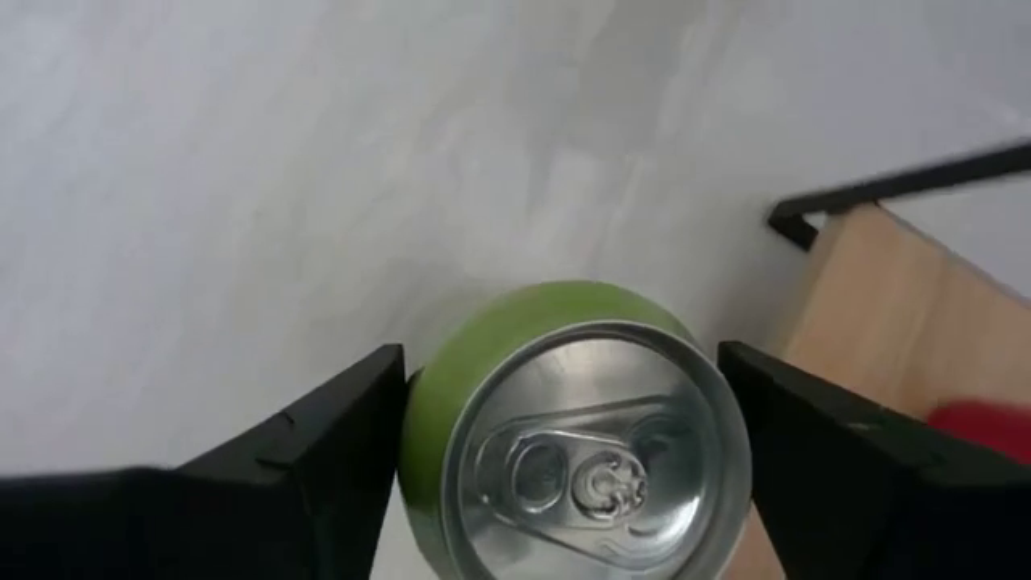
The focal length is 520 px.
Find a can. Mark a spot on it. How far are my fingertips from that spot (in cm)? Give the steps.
Where the fingertips would meet: at (565, 381), depth: about 10.9 cm
Can: at (574, 469), depth: about 8.9 cm
Ahead = object depth - fingertip depth = 8.9 - 10.9 = -2.0 cm
Right of the fingertips: about 0.0 cm
Down from the fingertips: about 1.2 cm
Straight-line distance = sqrt(ahead^2 + right^2 + down^2) = sqrt((-2.0)^2 + 0.0^2 + 1.2^2) = 2.3 cm
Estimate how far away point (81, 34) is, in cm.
18.0
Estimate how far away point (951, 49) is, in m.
0.241
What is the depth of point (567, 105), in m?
0.211
